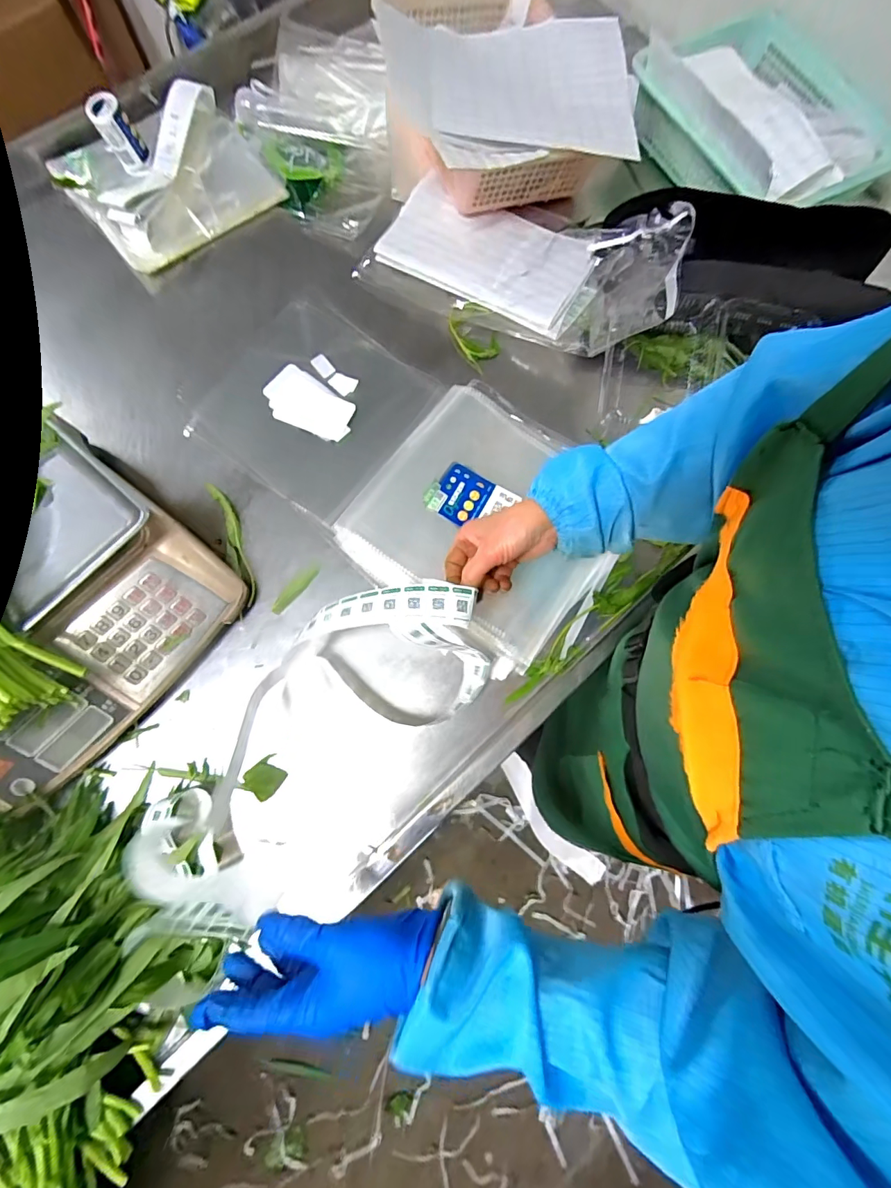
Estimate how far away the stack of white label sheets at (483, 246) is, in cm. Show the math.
Edge pixels: (396, 215), (575, 298)
Actual size ~ 30.5 cm
Size in the image = sqrt((575 - 396)**2 + (298 - 215)**2) = 197 px
Focal length ~ 450 px
Distance = focal length * actual size / size in the image = 450 * 30.5 / 197 = 69.7 cm
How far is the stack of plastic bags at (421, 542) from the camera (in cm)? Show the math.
Edge pixels: (396, 450), (576, 605)
Actual size ~ 30.8 cm
Size in the image = sqrt((576 - 396)**2 + (605 - 450)**2) = 238 px
Distance = focal length * actual size / size in the image = 450 * 30.8 / 238 = 58.2 cm
